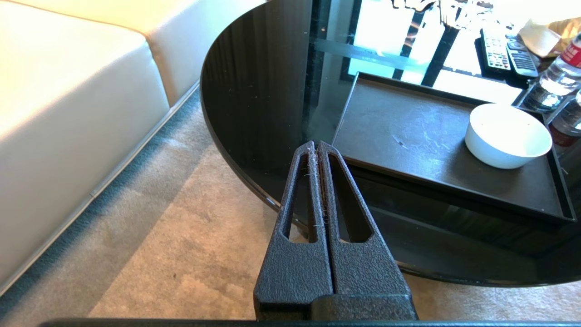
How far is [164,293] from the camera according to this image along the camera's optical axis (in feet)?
2.478

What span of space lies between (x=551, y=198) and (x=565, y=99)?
11.90 inches

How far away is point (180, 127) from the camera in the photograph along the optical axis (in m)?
1.147

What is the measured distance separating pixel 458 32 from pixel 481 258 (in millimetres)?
657

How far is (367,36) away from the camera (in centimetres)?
73.6

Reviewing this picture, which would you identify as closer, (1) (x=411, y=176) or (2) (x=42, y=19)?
(1) (x=411, y=176)

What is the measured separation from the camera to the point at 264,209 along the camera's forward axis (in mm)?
929

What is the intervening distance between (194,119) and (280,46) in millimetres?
629

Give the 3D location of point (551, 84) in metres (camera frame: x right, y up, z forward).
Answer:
(0.539, 0.176, 0.605)

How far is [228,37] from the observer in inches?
26.98

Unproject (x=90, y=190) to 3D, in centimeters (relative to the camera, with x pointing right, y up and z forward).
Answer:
(-52.7, -5.5, 77.8)

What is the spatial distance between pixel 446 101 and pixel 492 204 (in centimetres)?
24.3

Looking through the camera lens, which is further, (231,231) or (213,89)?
(231,231)

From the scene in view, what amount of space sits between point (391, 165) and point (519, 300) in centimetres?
63.8

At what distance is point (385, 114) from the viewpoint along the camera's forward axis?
541 millimetres

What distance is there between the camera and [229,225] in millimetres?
886

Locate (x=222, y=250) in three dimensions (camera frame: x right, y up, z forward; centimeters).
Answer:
(-19.1, -22.5, 83.5)

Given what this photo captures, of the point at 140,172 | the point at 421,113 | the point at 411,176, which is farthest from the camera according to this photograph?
the point at 140,172

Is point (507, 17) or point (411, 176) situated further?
point (507, 17)

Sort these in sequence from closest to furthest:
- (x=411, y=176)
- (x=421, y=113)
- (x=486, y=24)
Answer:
1. (x=411, y=176)
2. (x=421, y=113)
3. (x=486, y=24)

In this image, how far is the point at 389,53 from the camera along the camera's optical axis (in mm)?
689

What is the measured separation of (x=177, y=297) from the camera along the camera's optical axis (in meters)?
0.750

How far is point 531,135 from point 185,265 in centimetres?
81.3
